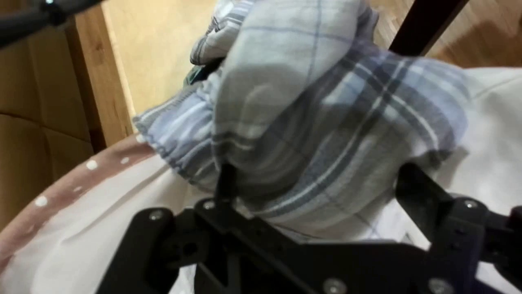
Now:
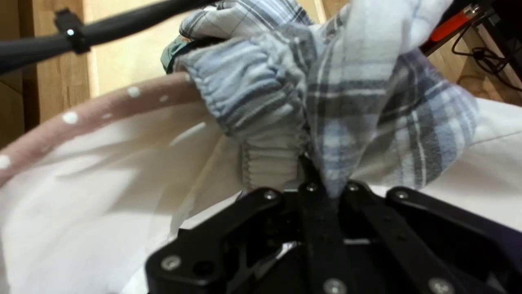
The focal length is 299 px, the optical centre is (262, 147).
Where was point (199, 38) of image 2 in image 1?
[207, 62]
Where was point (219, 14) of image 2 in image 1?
[216, 36]
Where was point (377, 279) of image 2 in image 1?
on the gripper
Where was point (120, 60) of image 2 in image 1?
[151, 97]
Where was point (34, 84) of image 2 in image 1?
[98, 130]
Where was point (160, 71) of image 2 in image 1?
hidden
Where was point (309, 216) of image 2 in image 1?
on the gripper
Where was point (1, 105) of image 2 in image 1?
[74, 155]
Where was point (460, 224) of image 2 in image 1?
on the gripper
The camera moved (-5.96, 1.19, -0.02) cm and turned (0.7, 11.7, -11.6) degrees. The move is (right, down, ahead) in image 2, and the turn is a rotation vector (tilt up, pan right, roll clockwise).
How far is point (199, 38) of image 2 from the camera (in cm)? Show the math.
Same point in image 1: (207, 62)
Lens distortion: small
With the camera's turn undone = (207, 62) rotated by (-0.7, -11.7, 11.6) degrees = (161, 45)
Shift in x = 161 − 199 = -38 px
Pixels from centre = 161 − 262 = -101 px
Depth = (focal length × move right − pixels from centre × move ahead) ÷ shift = (299 × (-5.96) − (-101) × (-0.02)) ÷ (-38) = (-1782.04 − 2.02) ÷ (-38) = -1784.06 ÷ (-38) = 46.9 cm
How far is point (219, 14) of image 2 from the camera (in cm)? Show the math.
Same point in image 1: (216, 36)
Lens distortion: small
With the camera's turn undone = (216, 36) rotated by (-0.7, -11.7, 11.6) degrees = (176, 22)
Shift in x = 176 − 219 = -43 px
Pixels from centre = 176 − 262 = -86 px
Depth = (focal length × move right − pixels from centre × move ahead) ÷ shift = (299 × (-5.96) − (-86) × (-0.02)) ÷ (-43) = (-1782.04 − 1.72) ÷ (-43) = -1783.76 ÷ (-43) = 41.5 cm
